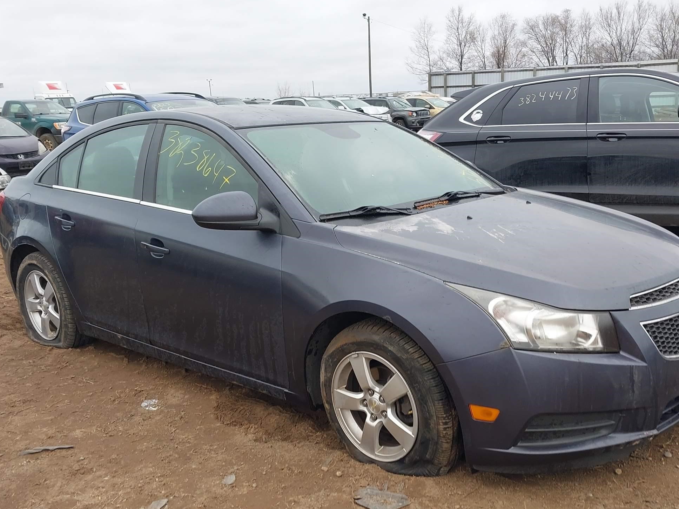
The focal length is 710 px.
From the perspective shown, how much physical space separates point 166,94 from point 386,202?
36.1 feet

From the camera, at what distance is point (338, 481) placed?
9.90ft

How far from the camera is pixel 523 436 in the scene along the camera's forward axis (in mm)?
2655

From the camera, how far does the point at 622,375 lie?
2.61 m

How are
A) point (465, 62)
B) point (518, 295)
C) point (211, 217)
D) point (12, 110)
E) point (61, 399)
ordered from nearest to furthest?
1. point (518, 295)
2. point (211, 217)
3. point (61, 399)
4. point (12, 110)
5. point (465, 62)

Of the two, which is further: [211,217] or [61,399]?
[61,399]

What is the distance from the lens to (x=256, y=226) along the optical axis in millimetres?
3324

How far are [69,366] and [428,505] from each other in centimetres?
284

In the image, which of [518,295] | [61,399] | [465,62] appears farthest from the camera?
[465,62]

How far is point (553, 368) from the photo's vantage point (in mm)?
2586

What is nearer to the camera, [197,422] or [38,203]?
[197,422]

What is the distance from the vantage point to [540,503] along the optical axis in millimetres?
2749

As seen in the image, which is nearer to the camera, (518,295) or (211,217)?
(518,295)

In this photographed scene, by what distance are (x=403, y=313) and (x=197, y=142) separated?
5.66 feet

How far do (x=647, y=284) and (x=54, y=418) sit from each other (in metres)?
3.12

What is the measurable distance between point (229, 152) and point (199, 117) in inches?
17.5

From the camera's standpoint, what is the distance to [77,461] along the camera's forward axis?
11.2 ft

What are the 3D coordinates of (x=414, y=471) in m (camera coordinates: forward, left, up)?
(2.94, -0.32, -0.92)

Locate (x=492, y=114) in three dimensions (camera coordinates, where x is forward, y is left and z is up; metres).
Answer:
(7.31, -1.59, 1.46)

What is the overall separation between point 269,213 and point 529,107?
453 cm

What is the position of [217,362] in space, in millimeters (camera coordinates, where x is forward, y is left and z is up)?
(3675, 628, -563)

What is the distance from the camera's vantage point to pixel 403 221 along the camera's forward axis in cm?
332

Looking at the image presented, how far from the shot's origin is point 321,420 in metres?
3.67
